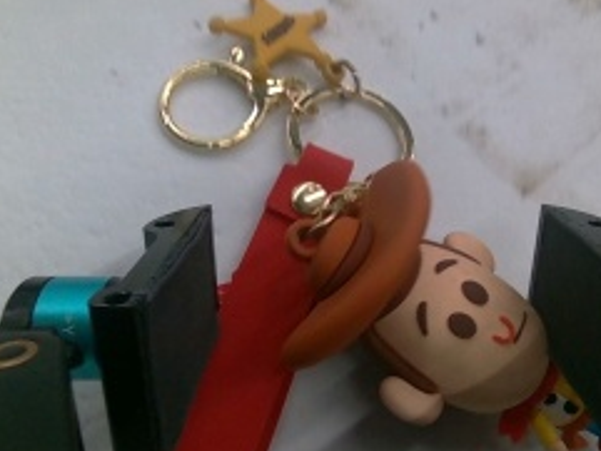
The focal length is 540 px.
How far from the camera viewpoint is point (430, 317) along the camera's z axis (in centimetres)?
8.2

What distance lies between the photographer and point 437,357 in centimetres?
8.3

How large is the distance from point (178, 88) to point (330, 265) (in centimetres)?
6.5

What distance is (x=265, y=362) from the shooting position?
0.314 feet

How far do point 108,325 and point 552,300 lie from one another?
6.7 cm

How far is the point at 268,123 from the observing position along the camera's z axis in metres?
0.128

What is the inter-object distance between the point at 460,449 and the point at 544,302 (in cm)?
3.6

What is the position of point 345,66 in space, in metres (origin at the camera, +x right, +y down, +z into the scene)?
(0.011, -0.039, 0.135)

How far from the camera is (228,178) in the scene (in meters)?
0.121

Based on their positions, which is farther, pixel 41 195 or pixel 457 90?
pixel 457 90

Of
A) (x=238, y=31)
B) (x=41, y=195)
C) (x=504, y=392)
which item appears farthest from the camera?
(x=238, y=31)

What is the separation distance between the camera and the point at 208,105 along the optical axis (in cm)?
12.7

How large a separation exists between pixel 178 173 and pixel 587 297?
84 millimetres

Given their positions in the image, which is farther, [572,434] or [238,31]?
[238,31]

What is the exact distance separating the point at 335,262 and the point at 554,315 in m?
0.036

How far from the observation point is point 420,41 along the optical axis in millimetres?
143

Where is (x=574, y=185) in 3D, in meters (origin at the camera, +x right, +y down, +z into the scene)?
(0.068, -0.010, 0.131)

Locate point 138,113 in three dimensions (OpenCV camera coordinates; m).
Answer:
(-0.036, -0.025, 0.124)

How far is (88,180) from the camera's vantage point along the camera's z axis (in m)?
0.117

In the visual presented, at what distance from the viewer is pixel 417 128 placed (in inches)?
5.20

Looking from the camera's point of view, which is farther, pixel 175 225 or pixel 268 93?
pixel 268 93

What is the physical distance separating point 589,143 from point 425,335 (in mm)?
87

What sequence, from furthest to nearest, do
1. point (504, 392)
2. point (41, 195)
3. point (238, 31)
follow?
point (238, 31) → point (41, 195) → point (504, 392)
